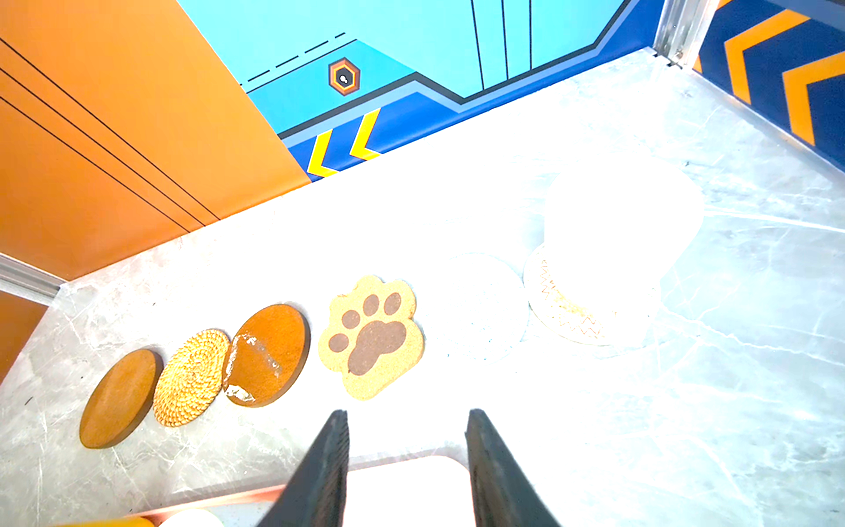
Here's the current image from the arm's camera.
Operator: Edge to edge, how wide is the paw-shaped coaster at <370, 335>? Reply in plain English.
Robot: The paw-shaped coaster at <370, 335> measures 11.2 cm across.
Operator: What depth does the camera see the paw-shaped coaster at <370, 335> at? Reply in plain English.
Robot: In camera coordinates, the paw-shaped coaster at <370, 335> has a depth of 31.1 cm.
